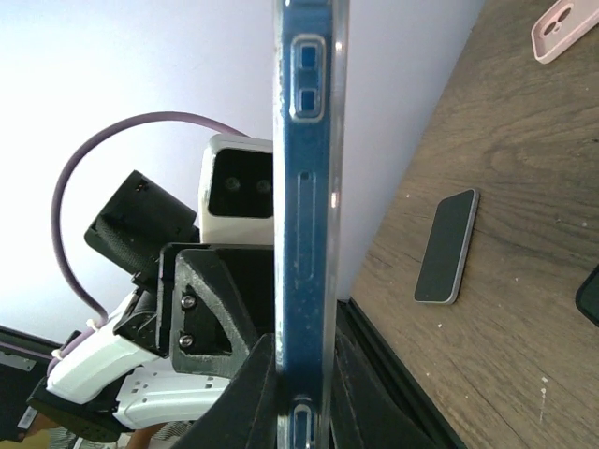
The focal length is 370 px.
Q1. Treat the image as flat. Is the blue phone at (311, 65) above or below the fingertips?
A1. In the image, the blue phone at (311, 65) is above the fingertips.

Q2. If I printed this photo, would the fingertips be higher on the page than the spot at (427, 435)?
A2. Yes.

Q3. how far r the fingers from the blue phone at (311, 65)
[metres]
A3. Around 0.070m, I'd say.

